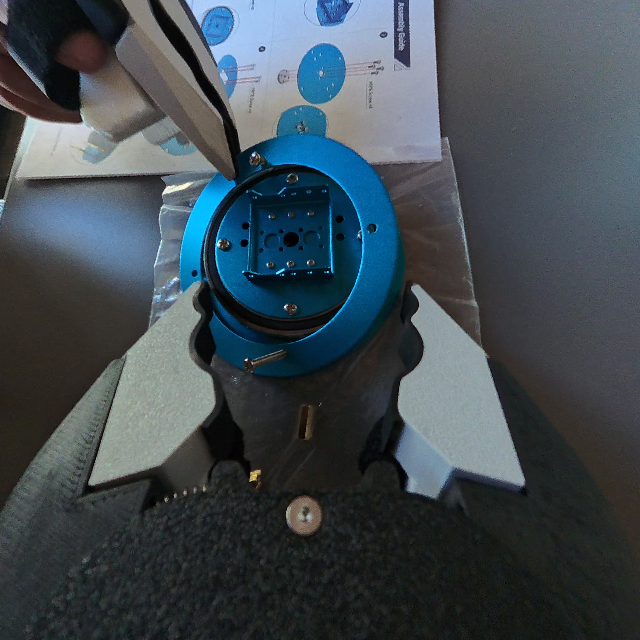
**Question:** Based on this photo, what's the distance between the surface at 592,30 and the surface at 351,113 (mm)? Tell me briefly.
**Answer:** Straight line: 152 mm.

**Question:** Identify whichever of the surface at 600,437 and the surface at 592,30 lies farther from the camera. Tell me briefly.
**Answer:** The surface at 592,30 is deeper.

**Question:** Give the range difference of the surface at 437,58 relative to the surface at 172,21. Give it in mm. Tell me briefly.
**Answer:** 48 mm.

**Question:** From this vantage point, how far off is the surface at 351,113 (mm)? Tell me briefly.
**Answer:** Roughly 186 mm from the viewpoint.

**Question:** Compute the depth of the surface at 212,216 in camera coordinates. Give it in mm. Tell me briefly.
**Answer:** Estimated at 153 mm.

